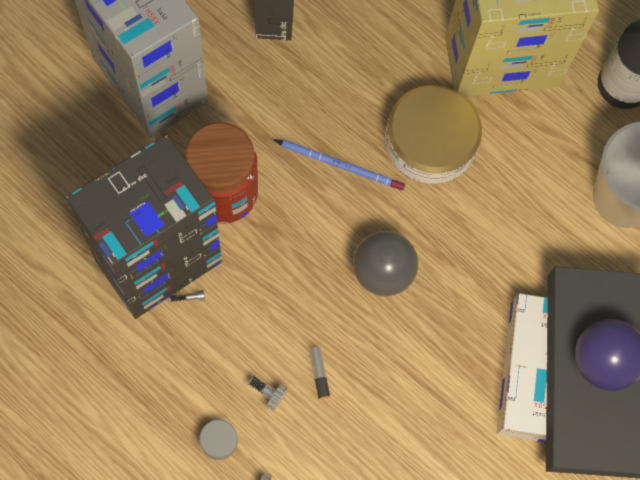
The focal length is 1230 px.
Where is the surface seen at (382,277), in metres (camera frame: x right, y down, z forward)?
(0.053, 0.032, 1.033)

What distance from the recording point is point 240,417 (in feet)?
3.42

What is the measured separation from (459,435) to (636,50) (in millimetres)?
364

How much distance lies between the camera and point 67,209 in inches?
43.00

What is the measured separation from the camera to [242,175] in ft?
3.30

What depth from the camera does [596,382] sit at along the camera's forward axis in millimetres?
962

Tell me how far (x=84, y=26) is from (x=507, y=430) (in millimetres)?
502

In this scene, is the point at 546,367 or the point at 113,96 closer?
the point at 546,367

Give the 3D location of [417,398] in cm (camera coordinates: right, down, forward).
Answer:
(8.4, 13.6, 105.3)

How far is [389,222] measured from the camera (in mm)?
1101

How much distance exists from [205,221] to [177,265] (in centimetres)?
6.8

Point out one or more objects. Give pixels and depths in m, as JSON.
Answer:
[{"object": "jar", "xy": [225, 168], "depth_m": 1.007}, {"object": "battery", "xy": [319, 372], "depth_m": 1.046}]

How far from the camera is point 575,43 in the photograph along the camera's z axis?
41.75 inches

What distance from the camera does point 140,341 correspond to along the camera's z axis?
1.06m

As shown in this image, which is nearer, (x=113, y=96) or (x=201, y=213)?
(x=201, y=213)

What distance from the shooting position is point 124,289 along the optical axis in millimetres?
973

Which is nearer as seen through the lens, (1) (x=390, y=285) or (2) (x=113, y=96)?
(1) (x=390, y=285)

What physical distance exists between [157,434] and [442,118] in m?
0.37
